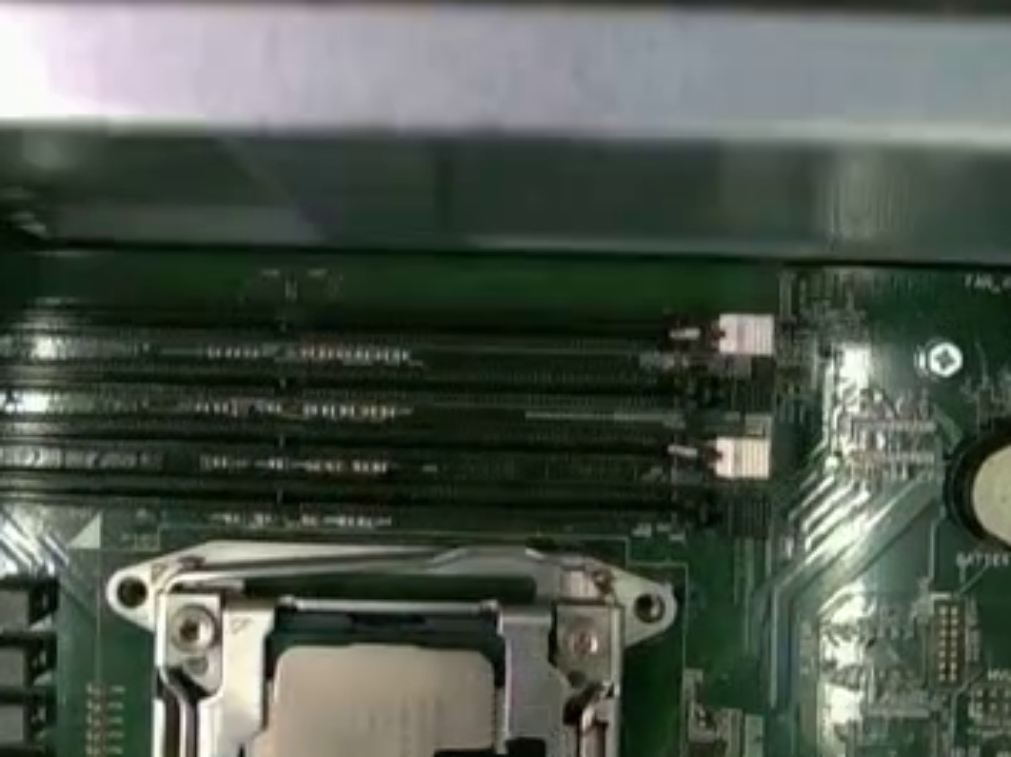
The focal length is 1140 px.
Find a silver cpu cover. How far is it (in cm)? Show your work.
Position in the image: (315, 664)
Endpoints: (155, 729), (618, 729)
Span in the image = 618 - 155 = 463 px
True span ≈ 8.2 cm
Depth = focal length · true span / span in the image = 1140 · 8.2 / 463 = 20.2 cm
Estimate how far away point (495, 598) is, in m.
0.202
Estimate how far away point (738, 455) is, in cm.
18.8
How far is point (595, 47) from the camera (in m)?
0.057
